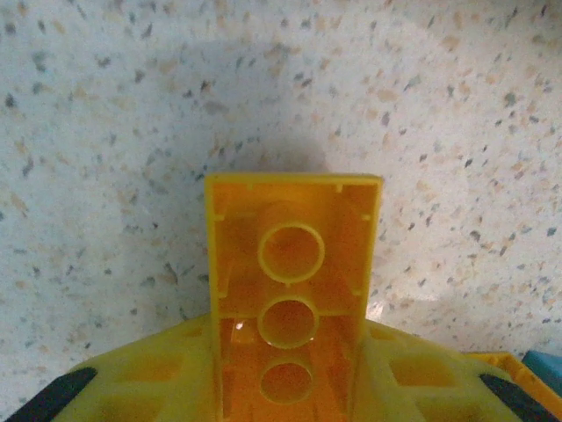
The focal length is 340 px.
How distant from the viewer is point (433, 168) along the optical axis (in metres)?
0.09

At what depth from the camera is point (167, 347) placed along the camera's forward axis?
2.82 inches

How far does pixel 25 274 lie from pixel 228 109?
63mm

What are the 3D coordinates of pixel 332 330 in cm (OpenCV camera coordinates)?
(1.3, 3.0, 8.6)

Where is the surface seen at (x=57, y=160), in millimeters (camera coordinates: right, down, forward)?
(-49, -11, 75)

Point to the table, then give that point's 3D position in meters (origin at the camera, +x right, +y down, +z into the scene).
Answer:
(105, 105), at (-0.038, -0.022, 0.073)

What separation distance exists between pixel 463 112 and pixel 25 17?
99 mm

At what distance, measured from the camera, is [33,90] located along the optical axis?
70 millimetres

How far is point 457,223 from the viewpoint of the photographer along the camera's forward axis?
3.79 inches

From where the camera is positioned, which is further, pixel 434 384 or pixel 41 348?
pixel 41 348

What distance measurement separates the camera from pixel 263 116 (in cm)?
7.9

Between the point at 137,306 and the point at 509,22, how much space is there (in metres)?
0.12

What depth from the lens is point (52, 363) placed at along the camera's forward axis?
9.0cm

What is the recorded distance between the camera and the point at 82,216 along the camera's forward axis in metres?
0.08

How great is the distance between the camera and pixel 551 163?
0.10 m
